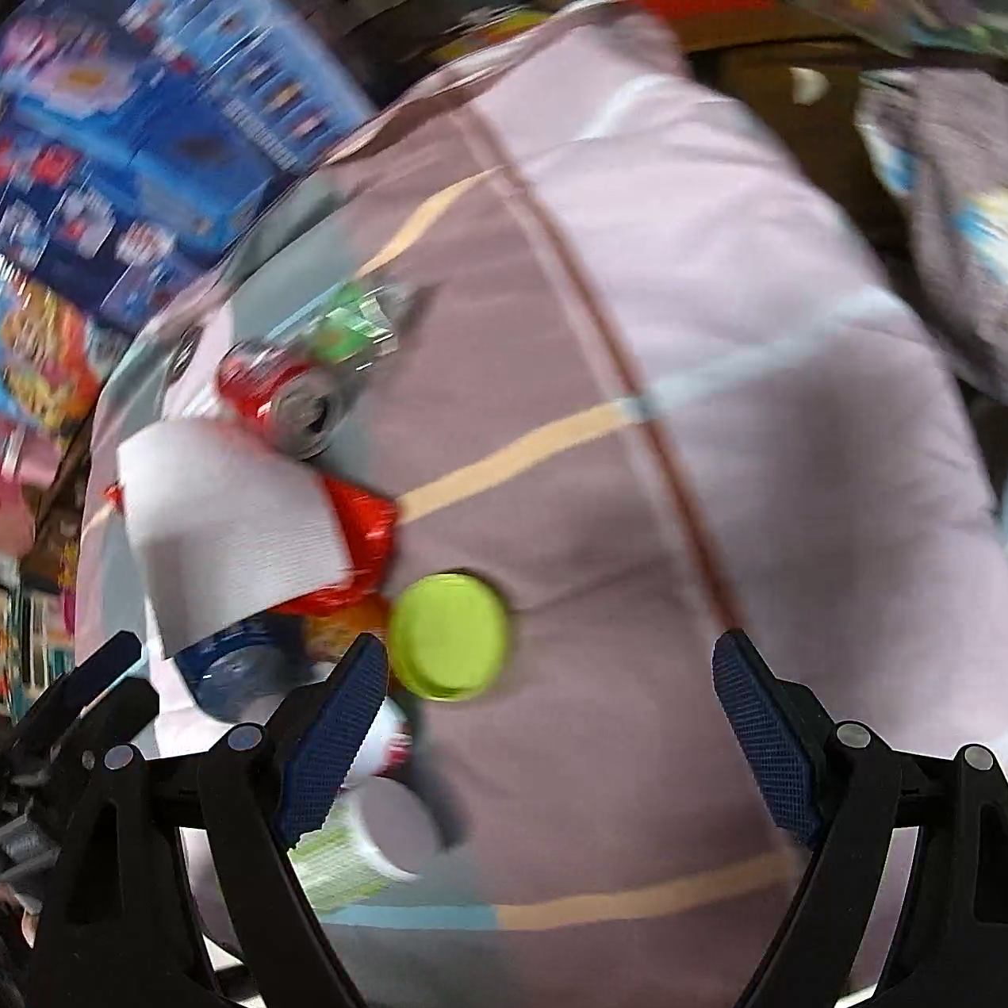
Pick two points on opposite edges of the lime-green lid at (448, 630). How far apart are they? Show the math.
True span ≈ 5.8 cm
Edges: (448, 572), (448, 701)
Apparent span = 701 - 572 = 129 px
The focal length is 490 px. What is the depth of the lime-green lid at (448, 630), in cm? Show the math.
Distance from the camera = focal length * true span / apparent span = 490 * 5.8 / 129 = 22.0 cm
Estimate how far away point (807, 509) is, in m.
0.169
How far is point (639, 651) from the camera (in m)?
0.181
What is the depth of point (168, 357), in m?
0.438
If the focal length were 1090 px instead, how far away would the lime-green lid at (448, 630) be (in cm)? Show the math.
Distance from the camera = focal length * true span / apparent span = 1090 * 5.8 / 129 = 49.0 cm
